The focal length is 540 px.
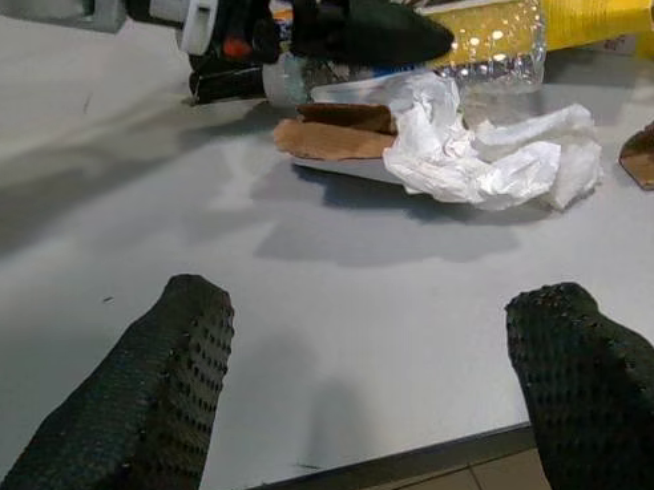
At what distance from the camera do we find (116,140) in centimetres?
31.2

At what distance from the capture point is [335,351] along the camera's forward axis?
0.615ft

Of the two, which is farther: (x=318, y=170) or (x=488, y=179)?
(x=318, y=170)

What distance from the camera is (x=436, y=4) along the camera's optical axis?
1.075 feet

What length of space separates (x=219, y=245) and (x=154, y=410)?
17.4cm

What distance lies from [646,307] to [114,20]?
23.5 centimetres

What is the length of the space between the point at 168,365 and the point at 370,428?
111 millimetres

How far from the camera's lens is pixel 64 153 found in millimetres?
304

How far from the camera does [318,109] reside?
0.835ft

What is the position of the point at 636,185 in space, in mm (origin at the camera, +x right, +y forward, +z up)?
(142, 245, 28)

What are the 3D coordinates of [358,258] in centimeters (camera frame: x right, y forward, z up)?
(1.3, 22.2, -0.6)

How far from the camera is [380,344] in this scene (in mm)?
188

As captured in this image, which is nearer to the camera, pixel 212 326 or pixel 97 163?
pixel 212 326

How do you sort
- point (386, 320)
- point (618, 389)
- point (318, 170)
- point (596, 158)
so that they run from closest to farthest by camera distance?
point (618, 389) → point (386, 320) → point (596, 158) → point (318, 170)

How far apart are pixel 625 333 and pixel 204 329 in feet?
0.202

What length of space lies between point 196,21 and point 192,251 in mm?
94

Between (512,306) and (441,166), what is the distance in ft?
0.418

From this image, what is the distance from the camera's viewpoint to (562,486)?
78 millimetres

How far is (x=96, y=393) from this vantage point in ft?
0.210

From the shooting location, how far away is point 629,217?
0.749ft

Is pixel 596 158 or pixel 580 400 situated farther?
pixel 596 158

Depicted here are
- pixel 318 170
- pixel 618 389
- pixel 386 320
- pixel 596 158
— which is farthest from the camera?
pixel 318 170

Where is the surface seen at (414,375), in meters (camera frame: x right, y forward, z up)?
(0.029, 0.178, -0.043)
